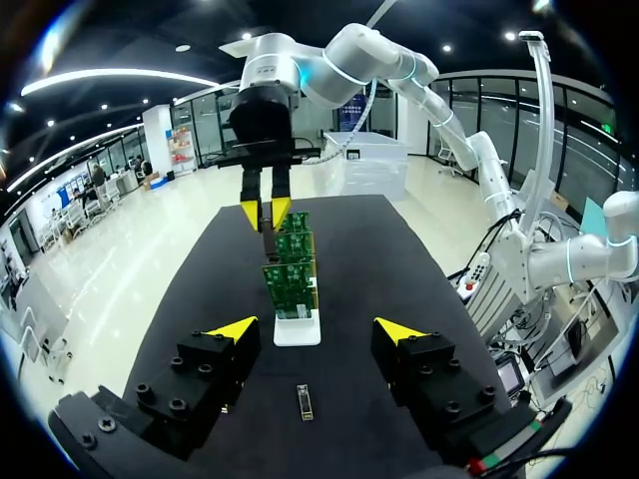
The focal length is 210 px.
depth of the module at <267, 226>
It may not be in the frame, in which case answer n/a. Around 232mm.
